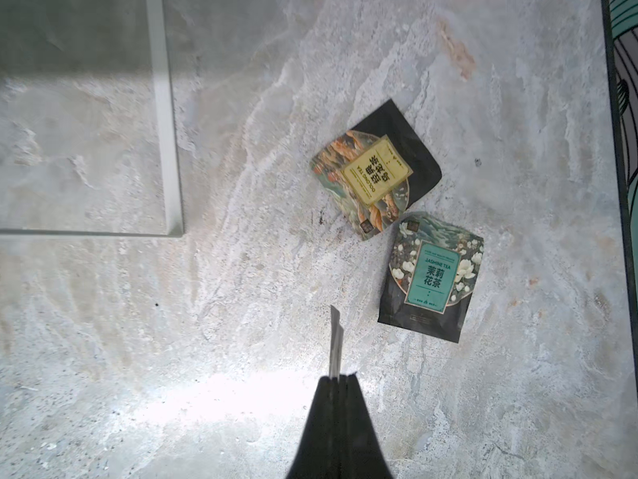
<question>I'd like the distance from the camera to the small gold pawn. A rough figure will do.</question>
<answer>Small gold pawn not visible.</answer>
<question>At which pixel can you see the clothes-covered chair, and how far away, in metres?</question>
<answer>Can't see any clothes-covered chair.</answer>
<question>Give the pixel coordinates of the teal-faced tea bag.</question>
<answer>(433,278)</answer>
